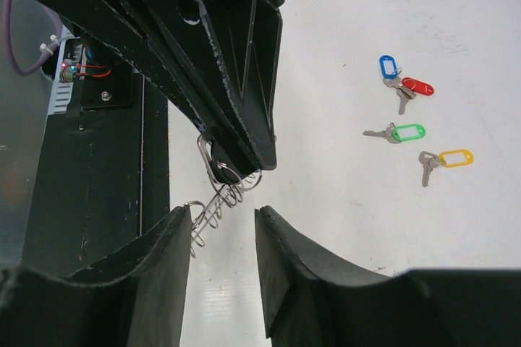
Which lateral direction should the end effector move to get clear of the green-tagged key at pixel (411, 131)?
left
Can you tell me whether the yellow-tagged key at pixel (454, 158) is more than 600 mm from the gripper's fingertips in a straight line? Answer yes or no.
no
